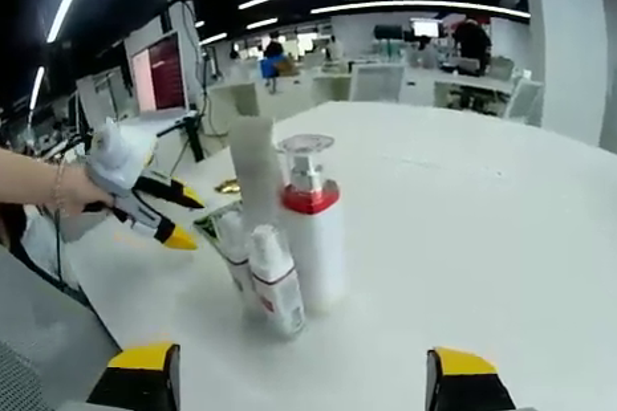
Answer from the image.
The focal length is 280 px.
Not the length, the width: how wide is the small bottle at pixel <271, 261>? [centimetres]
3.4 cm
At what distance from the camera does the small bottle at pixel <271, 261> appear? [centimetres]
19.9 cm
